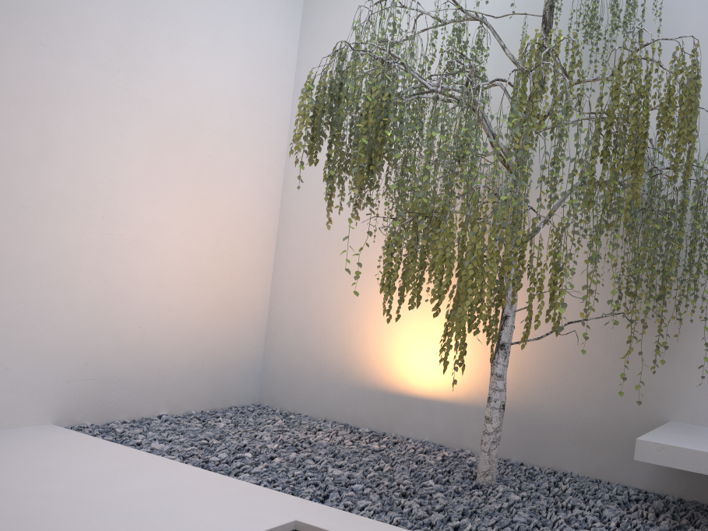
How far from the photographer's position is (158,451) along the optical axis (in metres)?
3.85

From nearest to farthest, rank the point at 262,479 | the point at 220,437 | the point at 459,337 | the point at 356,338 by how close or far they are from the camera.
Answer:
the point at 459,337 → the point at 262,479 → the point at 220,437 → the point at 356,338

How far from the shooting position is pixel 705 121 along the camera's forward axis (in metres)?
3.37

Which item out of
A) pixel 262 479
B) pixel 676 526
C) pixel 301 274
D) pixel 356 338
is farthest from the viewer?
pixel 301 274

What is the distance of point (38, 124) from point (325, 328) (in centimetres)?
209

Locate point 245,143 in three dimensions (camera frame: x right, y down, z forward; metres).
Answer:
(-0.76, -0.87, 5.17)

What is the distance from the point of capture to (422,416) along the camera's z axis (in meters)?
4.39

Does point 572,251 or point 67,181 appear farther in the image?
point 67,181

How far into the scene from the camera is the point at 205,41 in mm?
4878

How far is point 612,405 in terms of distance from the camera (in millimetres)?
3542

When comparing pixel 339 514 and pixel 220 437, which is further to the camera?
pixel 220 437

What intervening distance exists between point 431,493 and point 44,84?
3064mm

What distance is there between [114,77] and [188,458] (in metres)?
2.30

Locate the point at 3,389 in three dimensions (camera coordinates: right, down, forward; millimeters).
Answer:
(-1820, 687, 4092)

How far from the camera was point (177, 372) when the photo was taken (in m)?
4.87

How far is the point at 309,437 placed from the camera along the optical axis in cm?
433

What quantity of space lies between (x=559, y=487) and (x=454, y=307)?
4.95 feet

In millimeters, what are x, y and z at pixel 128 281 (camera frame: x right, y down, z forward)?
(-1352, 114, 4576)

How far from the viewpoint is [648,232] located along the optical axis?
2.74 meters

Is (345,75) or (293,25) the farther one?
(293,25)

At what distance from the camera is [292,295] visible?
527cm

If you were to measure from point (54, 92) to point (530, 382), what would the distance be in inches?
124

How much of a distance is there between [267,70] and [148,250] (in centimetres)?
161
